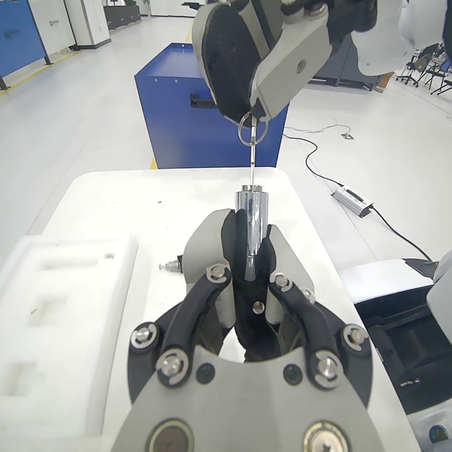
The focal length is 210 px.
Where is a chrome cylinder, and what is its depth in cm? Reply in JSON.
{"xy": [252, 200], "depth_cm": 11.4}
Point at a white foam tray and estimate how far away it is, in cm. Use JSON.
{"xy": [58, 295], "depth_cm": 29.7}
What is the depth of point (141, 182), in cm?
54.4
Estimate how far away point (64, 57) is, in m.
3.83
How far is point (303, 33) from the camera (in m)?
0.09
